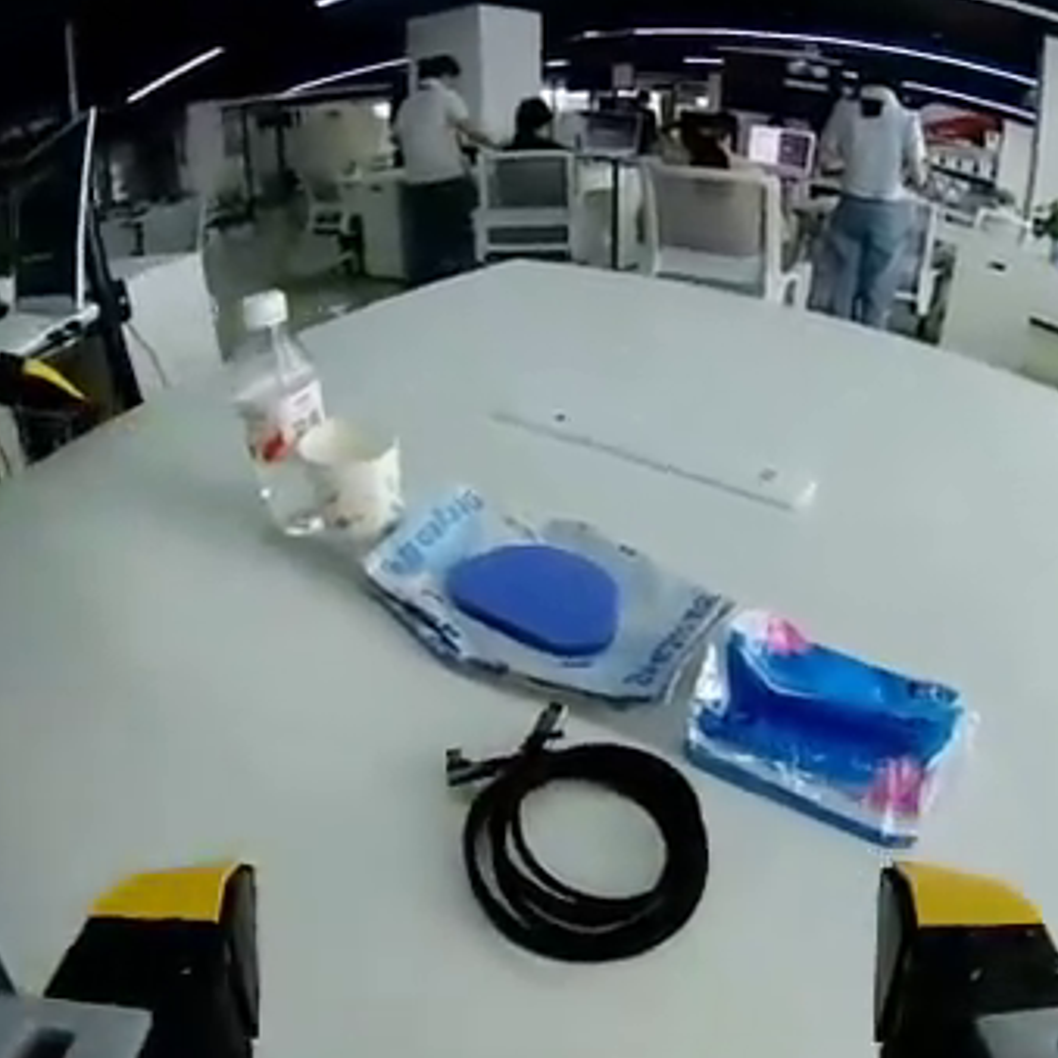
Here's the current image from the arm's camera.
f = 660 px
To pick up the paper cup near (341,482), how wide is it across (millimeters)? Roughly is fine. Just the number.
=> 58
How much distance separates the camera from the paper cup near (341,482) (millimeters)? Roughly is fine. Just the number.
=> 387
